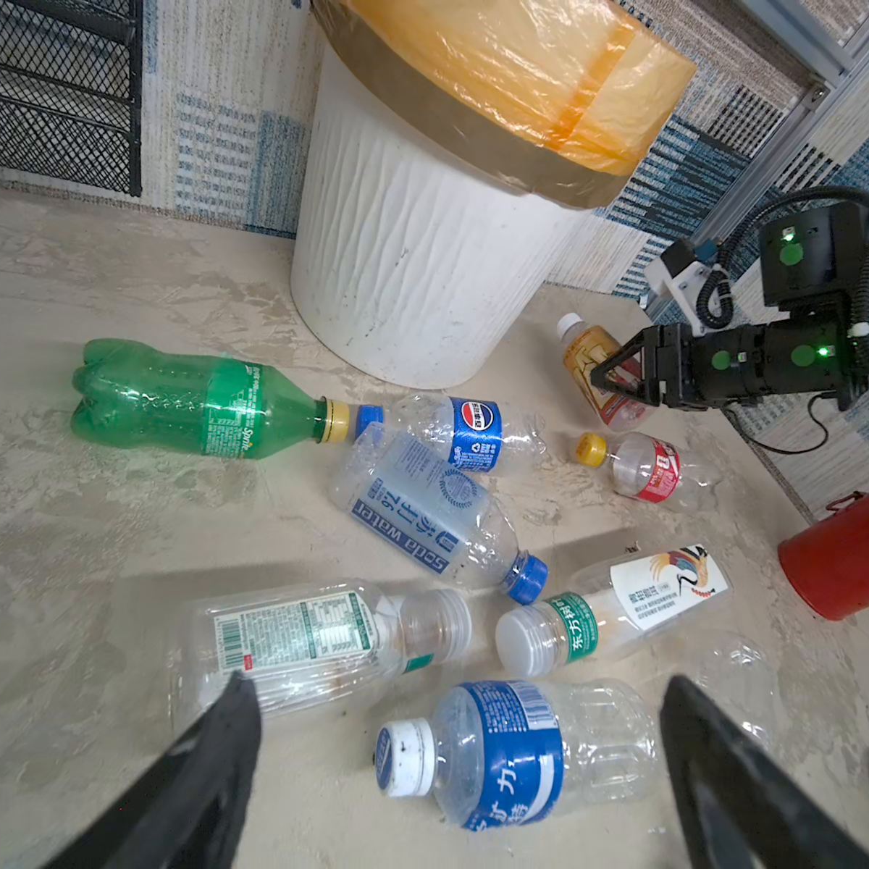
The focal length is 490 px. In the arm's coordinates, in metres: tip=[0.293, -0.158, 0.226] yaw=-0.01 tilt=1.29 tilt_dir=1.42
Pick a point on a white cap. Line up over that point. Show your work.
White cap: pixel (408, 737)
Spot straight below the gripper: (264, 852)
Offset right in the picture ~ 0.051 m
Offset up in the picture ~ 0.039 m
Picture right, in the arm's axes = (cos(yaw), sin(yaw)) = (cos(-0.01), sin(-0.01)) = (1.000, -0.010)
Picture up, in the arm's axes = (-sin(yaw), cos(yaw)) = (0.010, 1.000)
Move = offset right * picture right + offset up * picture up = 0.051 * (1.000, -0.010) + 0.039 * (0.010, 1.000) = (0.051, 0.038) m
Target = tip + move = (0.293, -0.158) + (0.051, 0.038) = (0.344, -0.120) m
Distance to move = sqrt(0.051**2 + 0.038**2) = 0.064 m
Already lined up (within 0.02 m)? 0.064 >= 0.02, so no
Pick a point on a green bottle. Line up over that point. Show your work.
Green bottle: pixel (209, 405)
Spot straight below the gripper: (264, 852)
Offset right in the picture ~ -0.092 m
Offset up in the picture ~ 0.188 m
Picture right, in the arm's axes = (cos(yaw), sin(yaw)) = (cos(-0.01), sin(-0.01)) = (1.000, -0.010)
Picture up, in the arm's axes = (-sin(yaw), cos(yaw)) = (0.010, 1.000)
Move = offset right * picture right + offset up * picture up = -0.092 * (1.000, -0.010) + 0.188 * (0.010, 1.000) = (-0.090, 0.189) m
Target = tip + move = (0.293, -0.158) + (-0.090, 0.189) = (0.203, 0.031) m
Distance to move = sqrt((-0.090)**2 + 0.189**2) = 0.209 m
Already lined up (within 0.02 m)? 0.209 >= 0.02, so no
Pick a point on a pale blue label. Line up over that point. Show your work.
Pale blue label: pixel (523, 746)
Spot straight below the gripper: (264, 852)
Offset right in the picture ~ 0.107 m
Offset up in the picture ~ 0.035 m
Picture right, in the arm's axes = (cos(yaw), sin(yaw)) = (cos(-0.01), sin(-0.01)) = (1.000, -0.010)
Picture up, in the arm's axes = (-sin(yaw), cos(yaw)) = (0.010, 1.000)
Move = offset right * picture right + offset up * picture up = 0.107 * (1.000, -0.010) + 0.035 * (0.010, 1.000) = (0.107, 0.034) m
Target = tip + move = (0.293, -0.158) + (0.107, 0.034) = (0.400, -0.124) m
Distance to move = sqrt(0.107**2 + 0.034**2) = 0.112 m
Already lined up (within 0.02 m)? 0.112 >= 0.02, so no
